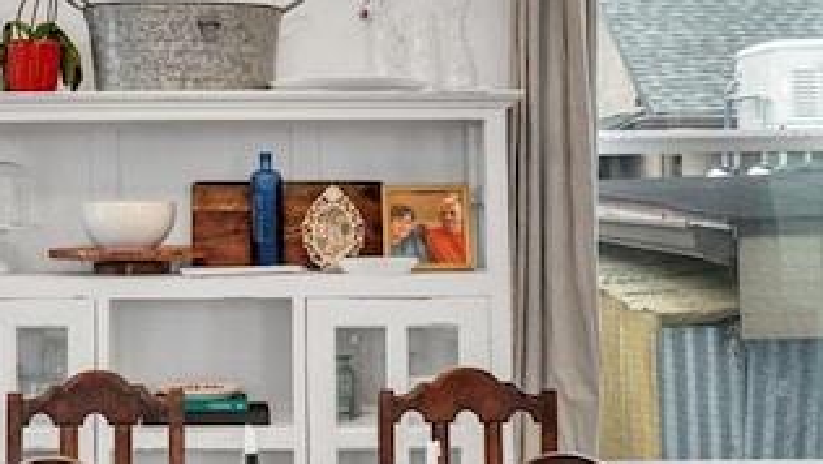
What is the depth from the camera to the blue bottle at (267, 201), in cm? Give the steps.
Edges: (266, 150), (265, 266)
Actual size parallel to the image plane ≈ 27.6 cm
Size in pixels = √((266 − 265)² + (266 − 150)²) = 116 px
Focal length ≈ 1630 px
Distance from the camera = focal length × actual size / size in pixels = 1630 × 27.6 / 116 = 387.8 cm
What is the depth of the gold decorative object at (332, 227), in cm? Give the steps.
Edges: (332, 184), (332, 270)
Actual size parallel to the image plane ≈ 20.6 cm
Size in pixels = 270 − 184 = 86 px
Distance from the camera = focal length × actual size / size in pixels = 1630 × 20.6 / 86 = 390.4 cm
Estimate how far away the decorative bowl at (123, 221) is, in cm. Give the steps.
Edges: (83, 222), (175, 222)
Actual size parallel to the image plane ≈ 21.2 cm
Size in pixels = 175 − 83 = 92 px
Distance from the camera = focal length × actual size / size in pixels = 1630 × 21.2 / 92 = 375.6 cm
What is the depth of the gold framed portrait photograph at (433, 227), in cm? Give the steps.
Edges: (383, 227), (473, 227)
Actual size parallel to the image plane ≈ 21.6 cm
Size in pixels = 473 − 383 = 90 px
Distance from the camera = focal length × actual size / size in pixels = 1630 × 21.6 / 90 = 391.2 cm
